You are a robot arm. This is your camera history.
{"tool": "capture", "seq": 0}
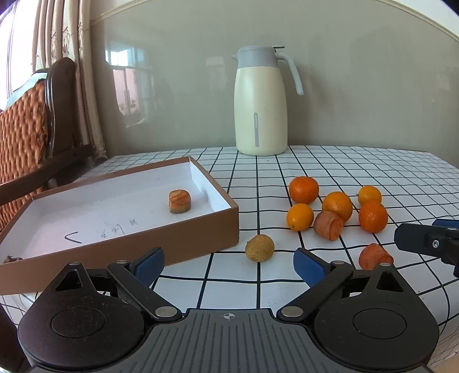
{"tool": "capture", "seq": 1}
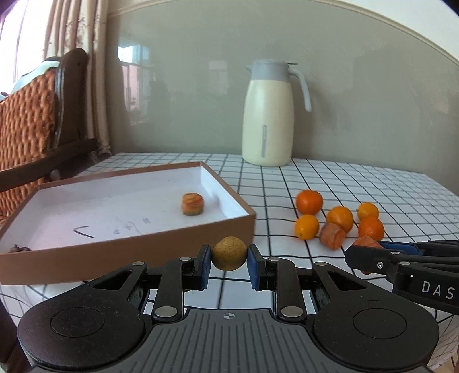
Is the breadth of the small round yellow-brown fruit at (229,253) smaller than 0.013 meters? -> no
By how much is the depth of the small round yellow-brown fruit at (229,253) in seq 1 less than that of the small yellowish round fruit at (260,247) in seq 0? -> 0.050 meters
